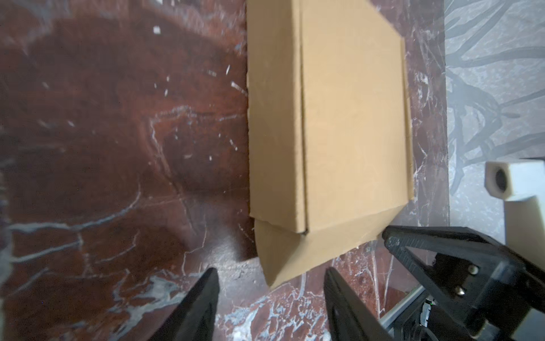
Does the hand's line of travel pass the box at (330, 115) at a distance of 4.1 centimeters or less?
no
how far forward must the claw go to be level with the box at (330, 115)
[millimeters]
54
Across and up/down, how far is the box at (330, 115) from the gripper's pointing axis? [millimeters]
right by 36, then up by 63
